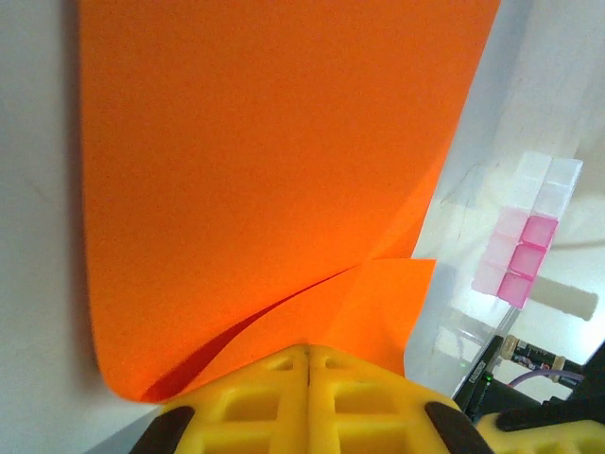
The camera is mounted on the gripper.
Checking: how far is the spot at x=289, y=94 from my camera right now?
A: 6 cm
B: 12 cm
C: 24 cm
A: 6 cm
Work out how far the spot at x=247, y=235 is from the camera's viewpoint.
A: 5 cm
B: 7 cm
C: 13 cm
D: 9 cm
B: 7 cm
Nearer to camera: the spot at x=528, y=223, or the spot at x=502, y=120?
A: the spot at x=528, y=223
B: the spot at x=502, y=120
B: the spot at x=502, y=120
